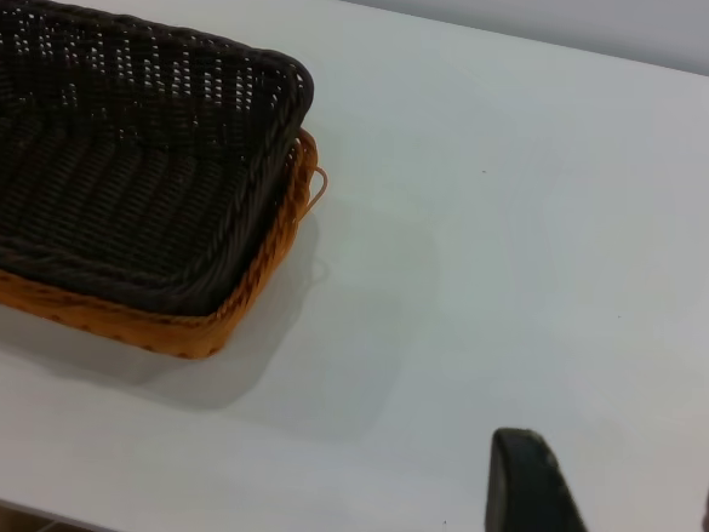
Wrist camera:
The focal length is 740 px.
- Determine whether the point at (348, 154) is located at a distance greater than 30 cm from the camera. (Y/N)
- Y.
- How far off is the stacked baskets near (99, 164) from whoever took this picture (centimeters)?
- 61.6 cm.
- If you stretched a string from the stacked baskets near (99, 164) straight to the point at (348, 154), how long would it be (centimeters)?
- 21.1 cm.
